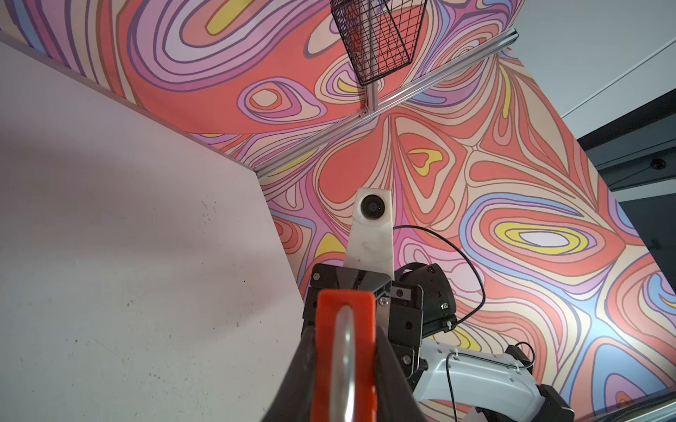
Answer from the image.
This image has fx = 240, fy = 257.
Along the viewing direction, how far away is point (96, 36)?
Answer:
33.1 centimetres
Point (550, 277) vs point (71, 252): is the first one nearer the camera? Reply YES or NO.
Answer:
NO
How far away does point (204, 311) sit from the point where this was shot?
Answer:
36.6 centimetres
